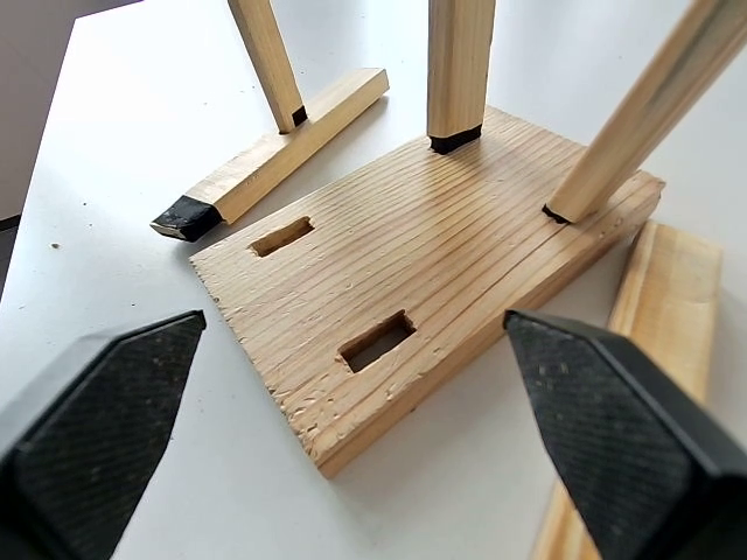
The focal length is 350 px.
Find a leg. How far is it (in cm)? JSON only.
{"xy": [460, 23], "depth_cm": 18.1}
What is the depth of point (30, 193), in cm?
29.3
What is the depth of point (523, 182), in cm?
20.2
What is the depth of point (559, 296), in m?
0.18
